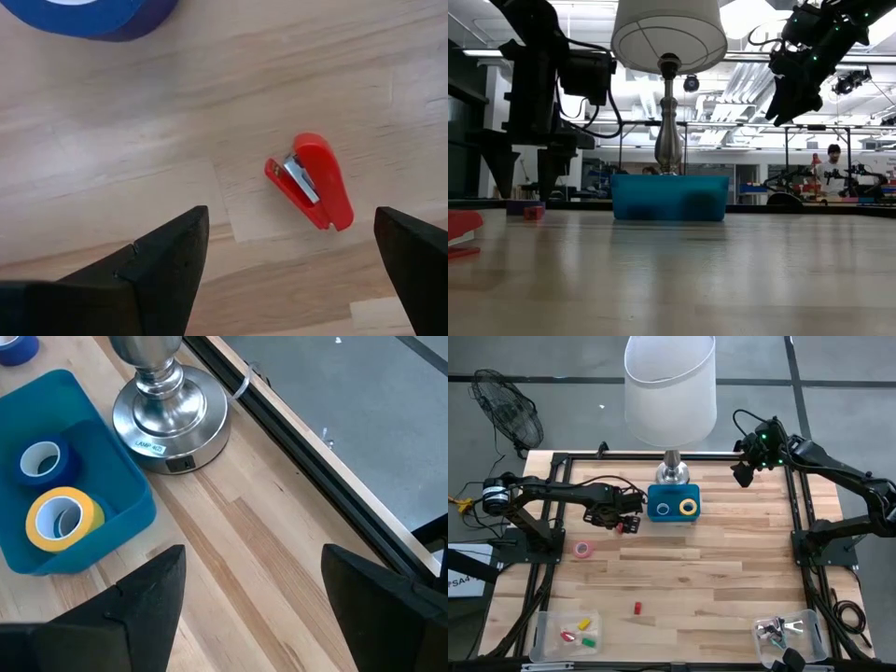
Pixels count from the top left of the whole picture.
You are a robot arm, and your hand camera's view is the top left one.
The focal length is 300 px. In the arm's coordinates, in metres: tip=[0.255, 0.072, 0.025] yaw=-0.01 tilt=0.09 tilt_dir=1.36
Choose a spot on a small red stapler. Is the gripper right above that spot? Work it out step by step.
Small red stapler: at (309, 180)
Going straight down, the gripper lands at: (284, 197)
Offset right in the picture ≈ 0.008 m
Offset up in the picture ≈ 0.013 m
Picture right, in the arm's axes = (cos(yaw), sin(yaw)) = (cos(-0.01), sin(-0.01)) = (1.000, -0.010)
Picture up, in the arm's axes = (-sin(yaw), cos(yaw)) = (0.010, 1.000)
Move = offset right · picture right + offset up · picture up = 0.008 · (1.000, -0.010) + 0.013 · (0.010, 1.000) = (0.008, 0.013) m
Target = tip + move = (0.255, 0.072) + (0.008, 0.013) = (0.263, 0.085) m
Length of the move = √(0.008² + 0.013²) = 0.015 m
Lined up (within 0.02 m)? 0.015 < 0.02, so yes
